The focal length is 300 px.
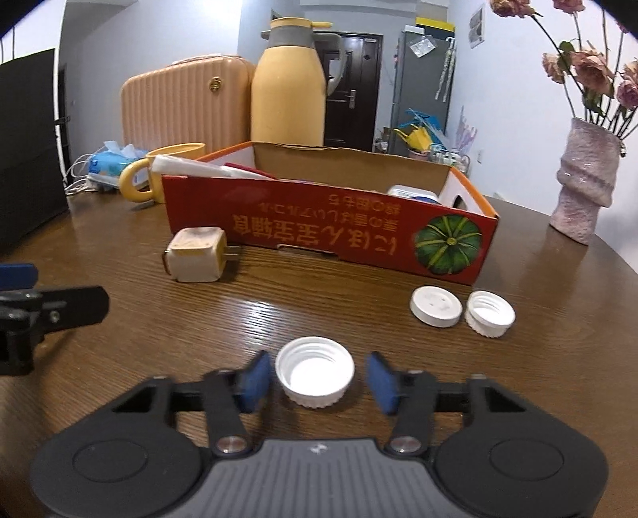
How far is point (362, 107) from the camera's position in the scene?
12.866 ft

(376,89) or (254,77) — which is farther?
(376,89)

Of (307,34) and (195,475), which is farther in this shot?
(307,34)

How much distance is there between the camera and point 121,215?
1.184ft

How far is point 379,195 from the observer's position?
0.747ft

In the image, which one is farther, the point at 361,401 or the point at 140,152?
the point at 140,152

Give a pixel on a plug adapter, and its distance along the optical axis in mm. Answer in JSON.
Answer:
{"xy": [197, 255], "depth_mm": 221}

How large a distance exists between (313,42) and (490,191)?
1.370 meters

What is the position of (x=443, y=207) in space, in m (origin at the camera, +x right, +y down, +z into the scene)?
(0.100, -0.066, 0.221)

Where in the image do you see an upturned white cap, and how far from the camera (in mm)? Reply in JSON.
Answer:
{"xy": [315, 377], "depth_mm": 143}

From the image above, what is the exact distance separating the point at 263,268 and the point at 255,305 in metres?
0.050

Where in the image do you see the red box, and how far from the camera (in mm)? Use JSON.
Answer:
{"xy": [319, 231], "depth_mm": 261}

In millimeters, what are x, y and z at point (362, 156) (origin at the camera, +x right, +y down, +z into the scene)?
(64, -202, 422)

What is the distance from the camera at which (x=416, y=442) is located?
0.188ft

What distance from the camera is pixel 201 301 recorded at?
21.7 cm

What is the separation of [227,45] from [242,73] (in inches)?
98.62

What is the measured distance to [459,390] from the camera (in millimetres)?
85

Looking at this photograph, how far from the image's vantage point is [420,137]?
2236 millimetres

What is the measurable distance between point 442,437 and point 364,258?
17.5 cm

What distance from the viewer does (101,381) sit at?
14.4 centimetres
